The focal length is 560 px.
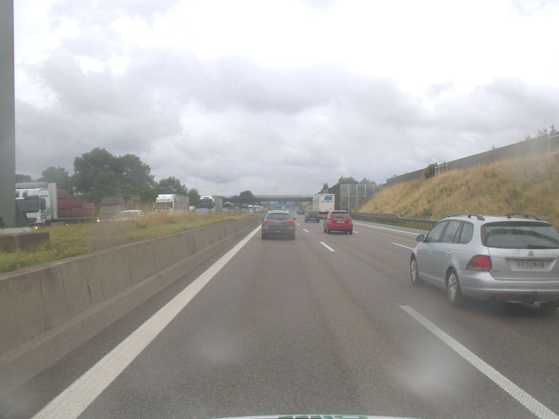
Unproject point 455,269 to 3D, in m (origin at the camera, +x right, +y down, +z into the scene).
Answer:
(2.81, 0.91, 8.96)

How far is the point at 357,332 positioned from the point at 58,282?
354 cm

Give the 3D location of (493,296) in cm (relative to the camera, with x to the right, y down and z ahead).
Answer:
(284, 111, 742)

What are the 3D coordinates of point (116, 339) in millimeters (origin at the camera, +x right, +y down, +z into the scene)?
(-1908, 1459, 6681)

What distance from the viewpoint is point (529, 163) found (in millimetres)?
52342

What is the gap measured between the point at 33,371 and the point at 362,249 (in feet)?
58.3

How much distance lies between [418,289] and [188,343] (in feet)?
19.2

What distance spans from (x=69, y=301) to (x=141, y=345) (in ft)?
2.98

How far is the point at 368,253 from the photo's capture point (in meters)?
20.0

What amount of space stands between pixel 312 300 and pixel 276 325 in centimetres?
208

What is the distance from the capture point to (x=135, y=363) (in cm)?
564

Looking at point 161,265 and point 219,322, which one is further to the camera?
point 161,265

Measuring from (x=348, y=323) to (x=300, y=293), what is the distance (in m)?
2.83

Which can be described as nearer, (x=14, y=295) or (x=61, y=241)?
(x=14, y=295)

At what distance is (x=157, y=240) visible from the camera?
10827mm

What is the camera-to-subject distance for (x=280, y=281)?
39.7ft

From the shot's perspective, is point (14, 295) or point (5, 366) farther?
point (14, 295)

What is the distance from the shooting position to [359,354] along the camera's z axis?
6049 mm

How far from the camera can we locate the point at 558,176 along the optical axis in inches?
1678

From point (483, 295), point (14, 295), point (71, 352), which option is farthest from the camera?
point (483, 295)

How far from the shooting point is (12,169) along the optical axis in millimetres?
9378

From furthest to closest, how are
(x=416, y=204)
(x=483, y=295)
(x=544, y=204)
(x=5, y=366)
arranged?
(x=416, y=204) → (x=544, y=204) → (x=483, y=295) → (x=5, y=366)

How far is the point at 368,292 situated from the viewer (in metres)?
10.7
